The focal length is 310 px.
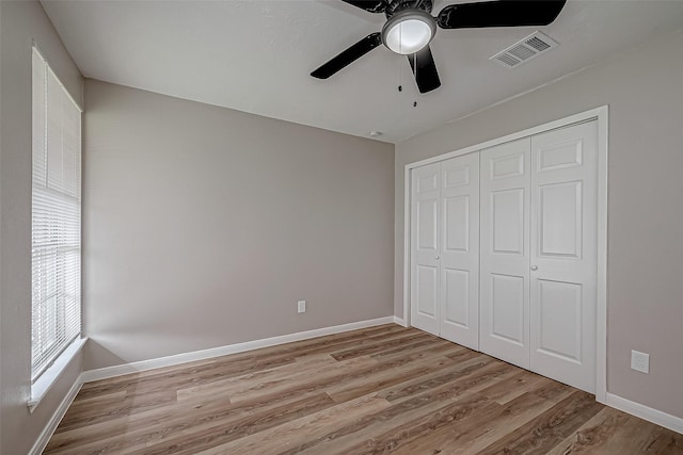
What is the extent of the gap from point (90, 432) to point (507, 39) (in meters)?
3.52

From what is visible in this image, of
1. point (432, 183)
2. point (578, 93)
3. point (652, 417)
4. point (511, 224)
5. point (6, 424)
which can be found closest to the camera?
point (6, 424)

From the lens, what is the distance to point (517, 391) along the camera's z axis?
231 cm

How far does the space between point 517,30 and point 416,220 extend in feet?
7.36

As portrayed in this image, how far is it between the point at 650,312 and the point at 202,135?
369 centimetres

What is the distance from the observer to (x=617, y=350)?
211cm

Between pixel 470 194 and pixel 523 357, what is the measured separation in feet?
5.17

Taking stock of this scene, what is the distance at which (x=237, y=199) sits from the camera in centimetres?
305

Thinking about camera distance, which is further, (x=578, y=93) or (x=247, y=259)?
(x=247, y=259)

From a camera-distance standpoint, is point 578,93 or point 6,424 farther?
point 578,93

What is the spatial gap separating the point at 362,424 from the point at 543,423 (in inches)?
44.8

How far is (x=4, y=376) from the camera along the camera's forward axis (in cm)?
132

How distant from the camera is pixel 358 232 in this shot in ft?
12.5

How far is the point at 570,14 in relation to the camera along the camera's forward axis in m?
1.73

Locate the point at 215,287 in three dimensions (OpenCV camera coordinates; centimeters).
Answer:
(-121, 57, 293)

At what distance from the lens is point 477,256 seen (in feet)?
10.1

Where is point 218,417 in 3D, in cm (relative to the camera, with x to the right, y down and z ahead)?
(-80, 124, 200)

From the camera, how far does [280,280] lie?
10.8 ft

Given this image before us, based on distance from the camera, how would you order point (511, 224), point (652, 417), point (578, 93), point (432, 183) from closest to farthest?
point (652, 417)
point (578, 93)
point (511, 224)
point (432, 183)

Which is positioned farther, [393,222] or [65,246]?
[393,222]

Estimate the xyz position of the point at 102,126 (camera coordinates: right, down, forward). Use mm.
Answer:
(-1938, -824, 2498)

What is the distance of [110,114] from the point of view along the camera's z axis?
252 centimetres

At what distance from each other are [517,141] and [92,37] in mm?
3285
